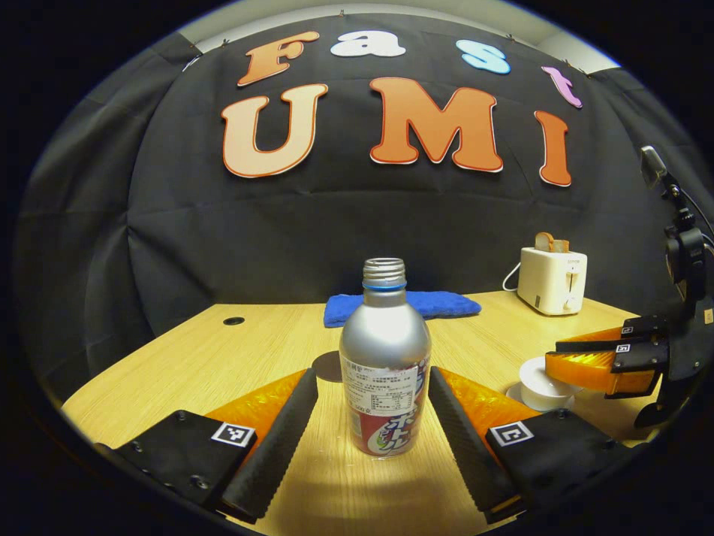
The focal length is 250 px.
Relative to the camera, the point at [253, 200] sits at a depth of 0.47 m.
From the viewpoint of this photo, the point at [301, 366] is 0.29 m away.
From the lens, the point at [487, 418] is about 0.08 m away.
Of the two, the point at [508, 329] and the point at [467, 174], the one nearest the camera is the point at [508, 329].
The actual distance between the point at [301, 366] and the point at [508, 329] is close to 0.34 m.
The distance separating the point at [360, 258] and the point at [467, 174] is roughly 0.32 m.
